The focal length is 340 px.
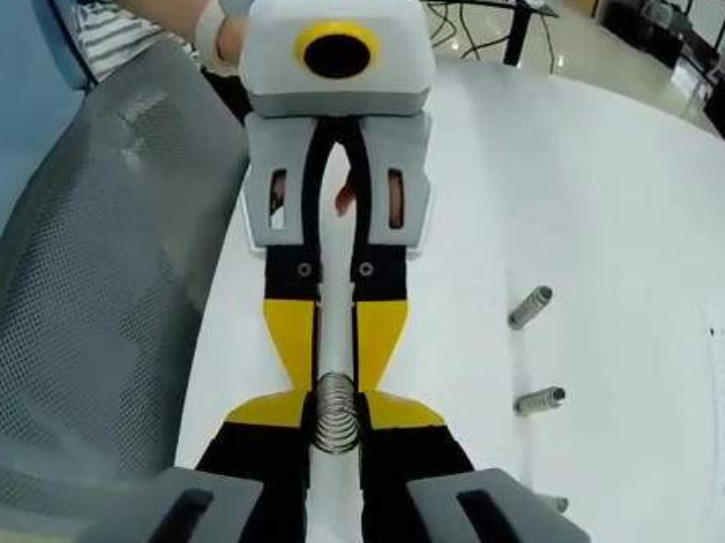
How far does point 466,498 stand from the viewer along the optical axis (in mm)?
58

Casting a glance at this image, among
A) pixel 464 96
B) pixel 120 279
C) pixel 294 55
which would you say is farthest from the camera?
pixel 464 96

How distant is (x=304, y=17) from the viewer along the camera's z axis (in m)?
0.083

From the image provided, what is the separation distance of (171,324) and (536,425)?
32.3cm

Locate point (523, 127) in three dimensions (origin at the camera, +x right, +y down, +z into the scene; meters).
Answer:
(0.223, -0.189, 0.402)

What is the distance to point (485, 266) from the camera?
11.80 inches

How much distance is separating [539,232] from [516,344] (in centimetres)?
12.4

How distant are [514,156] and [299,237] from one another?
0.340 m

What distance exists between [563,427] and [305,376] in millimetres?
232

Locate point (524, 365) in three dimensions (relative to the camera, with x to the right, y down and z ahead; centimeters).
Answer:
(13.5, 7.9, 25.7)

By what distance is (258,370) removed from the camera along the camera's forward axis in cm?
25.3

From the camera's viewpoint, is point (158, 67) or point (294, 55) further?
point (158, 67)

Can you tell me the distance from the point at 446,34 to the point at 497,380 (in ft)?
8.877

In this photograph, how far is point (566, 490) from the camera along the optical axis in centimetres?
20.3

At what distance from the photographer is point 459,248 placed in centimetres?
30.9

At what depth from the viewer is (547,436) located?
0.227 meters

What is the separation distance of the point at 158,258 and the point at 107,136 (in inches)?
4.69

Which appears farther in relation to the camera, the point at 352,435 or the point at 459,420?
the point at 459,420

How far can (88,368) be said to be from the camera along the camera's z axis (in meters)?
0.195

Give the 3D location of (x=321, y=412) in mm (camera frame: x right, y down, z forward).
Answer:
(-13, 49, 111)

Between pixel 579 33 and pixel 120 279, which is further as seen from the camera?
pixel 579 33

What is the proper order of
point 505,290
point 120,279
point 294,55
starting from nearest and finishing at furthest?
point 294,55, point 120,279, point 505,290

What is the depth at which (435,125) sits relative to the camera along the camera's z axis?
0.392 metres
